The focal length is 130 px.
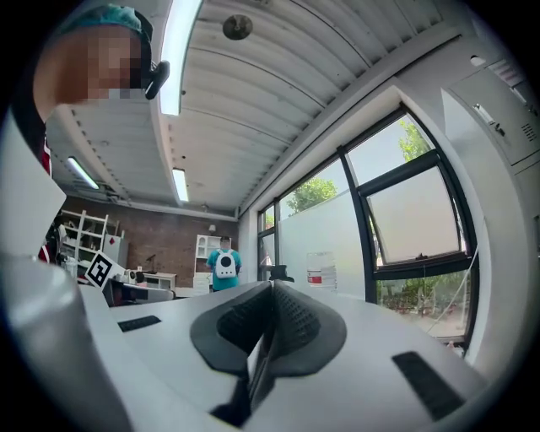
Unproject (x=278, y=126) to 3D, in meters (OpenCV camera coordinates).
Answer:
(0.108, -1.334, 1.668)

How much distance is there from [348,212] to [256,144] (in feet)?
5.769

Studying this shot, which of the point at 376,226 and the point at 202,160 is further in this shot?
the point at 202,160

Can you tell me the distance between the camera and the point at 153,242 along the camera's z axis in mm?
3196

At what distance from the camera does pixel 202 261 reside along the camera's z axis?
368.1 centimetres

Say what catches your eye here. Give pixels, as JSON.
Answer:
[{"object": "garment", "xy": [253, 357]}]

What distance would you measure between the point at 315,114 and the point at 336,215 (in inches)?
57.11

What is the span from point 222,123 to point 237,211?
3.225 meters

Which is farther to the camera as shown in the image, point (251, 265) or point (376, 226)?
point (251, 265)

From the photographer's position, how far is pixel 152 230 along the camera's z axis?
325.6 cm

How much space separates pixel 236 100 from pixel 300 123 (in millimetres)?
940

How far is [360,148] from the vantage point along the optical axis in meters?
1.356

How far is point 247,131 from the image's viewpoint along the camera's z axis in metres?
1.713

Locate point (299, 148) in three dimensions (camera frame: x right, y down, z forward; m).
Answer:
(0.446, -1.035, 1.791)

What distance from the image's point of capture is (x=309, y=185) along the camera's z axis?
2.231 m

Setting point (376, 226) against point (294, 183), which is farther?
point (294, 183)

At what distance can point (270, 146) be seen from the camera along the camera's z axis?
2.020 meters

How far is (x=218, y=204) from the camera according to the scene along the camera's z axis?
4.154m
